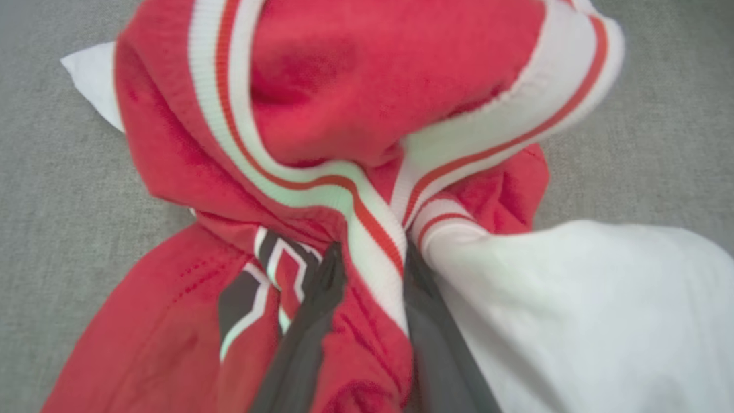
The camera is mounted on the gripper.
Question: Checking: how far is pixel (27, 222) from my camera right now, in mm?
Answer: 132mm

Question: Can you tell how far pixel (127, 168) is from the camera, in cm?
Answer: 12.9cm

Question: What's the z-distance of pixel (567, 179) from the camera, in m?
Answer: 0.112m

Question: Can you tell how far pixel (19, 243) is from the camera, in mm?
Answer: 129mm

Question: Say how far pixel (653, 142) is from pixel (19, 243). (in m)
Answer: 0.242m

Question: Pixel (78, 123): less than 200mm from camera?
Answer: yes

